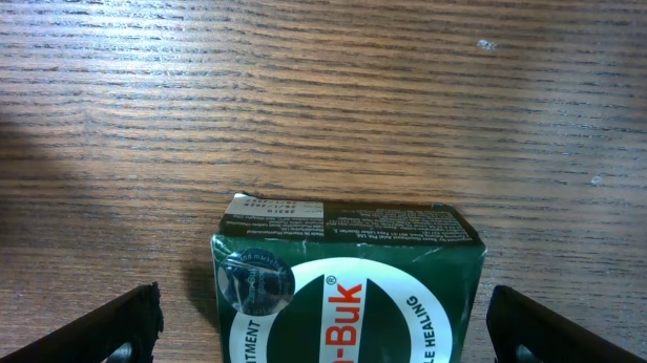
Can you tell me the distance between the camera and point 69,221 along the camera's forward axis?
0.340ft

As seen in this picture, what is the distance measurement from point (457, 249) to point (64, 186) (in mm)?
110

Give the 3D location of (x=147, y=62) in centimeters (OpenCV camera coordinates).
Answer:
(-4.5, -3.1, 8.8)

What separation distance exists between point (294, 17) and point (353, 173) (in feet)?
0.143

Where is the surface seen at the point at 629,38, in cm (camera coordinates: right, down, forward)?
(7.7, -3.6, 8.4)

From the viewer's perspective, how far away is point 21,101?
0.092 m

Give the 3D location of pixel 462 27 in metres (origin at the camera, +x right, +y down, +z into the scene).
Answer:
(0.035, -0.038, 0.084)

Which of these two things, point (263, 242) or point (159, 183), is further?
point (159, 183)

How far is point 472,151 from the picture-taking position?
0.095m

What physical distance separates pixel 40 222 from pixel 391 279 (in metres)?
0.106

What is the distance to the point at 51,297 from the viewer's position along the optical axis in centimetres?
11.3

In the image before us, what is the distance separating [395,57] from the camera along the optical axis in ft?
0.284

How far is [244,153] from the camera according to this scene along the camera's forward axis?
0.314 ft

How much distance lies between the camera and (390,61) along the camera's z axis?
8.7 centimetres

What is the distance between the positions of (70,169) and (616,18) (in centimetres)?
15.0

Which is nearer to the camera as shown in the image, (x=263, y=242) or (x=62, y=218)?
(x=263, y=242)

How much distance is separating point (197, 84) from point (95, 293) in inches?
3.11

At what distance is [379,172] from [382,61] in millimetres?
30

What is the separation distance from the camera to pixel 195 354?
0.395 feet

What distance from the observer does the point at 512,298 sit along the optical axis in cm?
8.4
